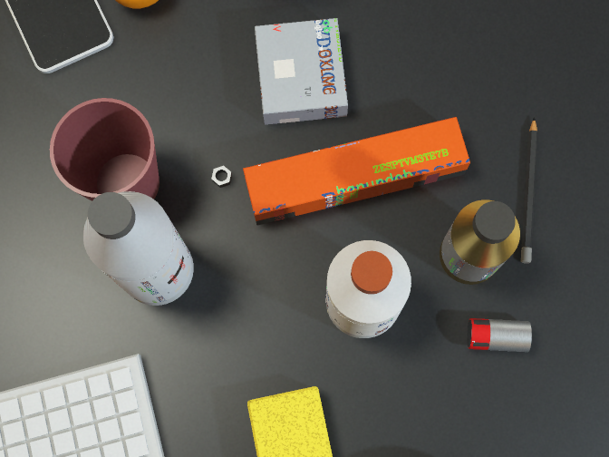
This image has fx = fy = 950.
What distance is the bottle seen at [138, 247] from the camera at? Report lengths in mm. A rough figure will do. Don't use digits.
Six hundred seventy-one millimetres
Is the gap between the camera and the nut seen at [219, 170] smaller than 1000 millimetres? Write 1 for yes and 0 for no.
1
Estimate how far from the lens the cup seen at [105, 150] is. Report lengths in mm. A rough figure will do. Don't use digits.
Eight hundred thirty-one millimetres
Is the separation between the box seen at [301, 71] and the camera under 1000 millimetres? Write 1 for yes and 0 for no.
1
